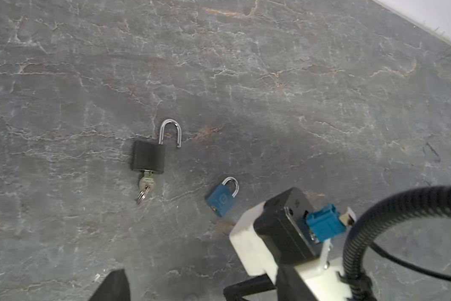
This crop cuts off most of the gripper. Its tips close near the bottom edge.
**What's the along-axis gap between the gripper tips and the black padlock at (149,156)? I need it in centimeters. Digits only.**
18.8

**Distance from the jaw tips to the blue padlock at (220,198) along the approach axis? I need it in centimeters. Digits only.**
18.1

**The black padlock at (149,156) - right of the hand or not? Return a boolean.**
false

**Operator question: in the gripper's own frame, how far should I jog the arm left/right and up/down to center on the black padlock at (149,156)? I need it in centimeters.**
4.5 to the left, then 7.1 down

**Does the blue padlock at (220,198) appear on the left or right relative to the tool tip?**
right

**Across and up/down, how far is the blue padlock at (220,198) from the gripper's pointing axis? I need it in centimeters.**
2.9 to the right, then 11.8 down

